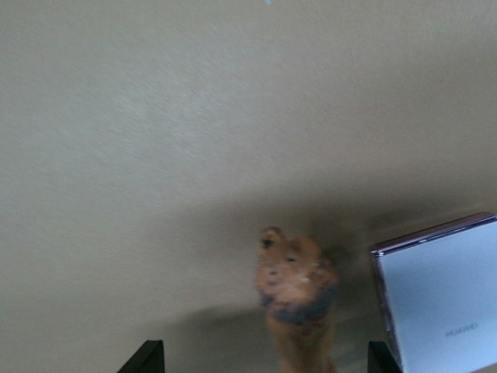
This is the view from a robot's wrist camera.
Taking x as the pixel column, increasing rightward, which object would argmin over x return: the reddish-brown lion statue at (300, 330) or the phone at (450, 300)?
(1) the reddish-brown lion statue (2) the phone
(1)

After flipping this image so top swaps with bottom, is the phone at (450, 300) on the left or right?
(1) right (2) left
(1)

